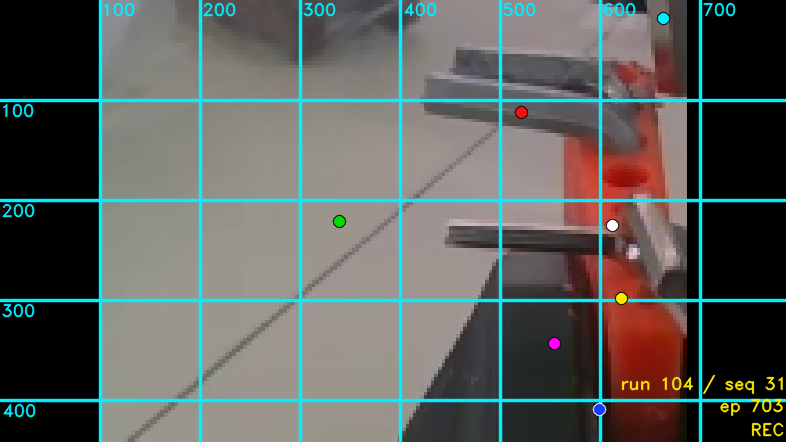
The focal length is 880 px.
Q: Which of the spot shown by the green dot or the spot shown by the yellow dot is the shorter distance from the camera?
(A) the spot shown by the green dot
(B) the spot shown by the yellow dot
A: (B)
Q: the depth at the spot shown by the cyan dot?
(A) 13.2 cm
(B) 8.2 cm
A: (B)
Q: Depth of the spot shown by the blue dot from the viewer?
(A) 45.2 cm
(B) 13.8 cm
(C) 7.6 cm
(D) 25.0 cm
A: (C)
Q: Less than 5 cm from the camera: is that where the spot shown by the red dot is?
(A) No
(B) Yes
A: (A)
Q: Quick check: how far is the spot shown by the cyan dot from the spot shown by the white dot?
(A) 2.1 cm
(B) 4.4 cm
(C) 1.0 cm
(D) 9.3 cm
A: (A)
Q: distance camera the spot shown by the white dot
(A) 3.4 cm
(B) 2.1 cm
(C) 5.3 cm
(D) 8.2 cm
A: (D)
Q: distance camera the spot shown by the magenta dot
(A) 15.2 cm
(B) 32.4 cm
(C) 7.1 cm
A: (C)
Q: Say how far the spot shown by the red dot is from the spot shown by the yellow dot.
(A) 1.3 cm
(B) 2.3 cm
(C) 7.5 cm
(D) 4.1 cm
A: (B)
